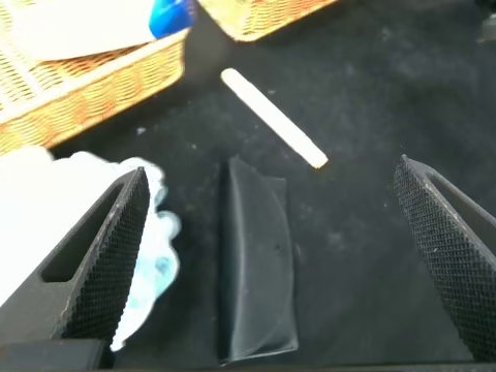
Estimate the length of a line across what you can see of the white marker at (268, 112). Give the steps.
Actual size: about 15.7 cm
Edges: (224, 71), (323, 164)
Apparent size = sqrt((323 - 224)^2 + (164 - 71)^2) = 136 px
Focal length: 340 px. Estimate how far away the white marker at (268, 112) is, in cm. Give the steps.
Depth = focal length * actual size / apparent size = 340 * 15.7 / 136 = 39.2 cm
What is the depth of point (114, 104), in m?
0.33
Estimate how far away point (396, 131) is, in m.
0.42
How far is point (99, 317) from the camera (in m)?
0.08
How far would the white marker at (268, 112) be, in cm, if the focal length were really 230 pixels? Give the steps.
Depth = focal length * actual size / apparent size = 230 * 15.7 / 136 = 26.6 cm
